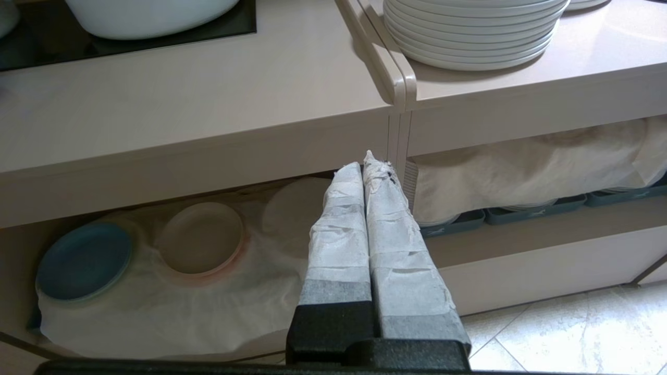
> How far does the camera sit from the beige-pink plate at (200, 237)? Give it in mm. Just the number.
802
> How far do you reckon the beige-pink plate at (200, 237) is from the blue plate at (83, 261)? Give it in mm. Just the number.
275
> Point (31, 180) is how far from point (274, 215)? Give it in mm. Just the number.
481
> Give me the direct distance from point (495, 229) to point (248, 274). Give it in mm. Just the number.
610
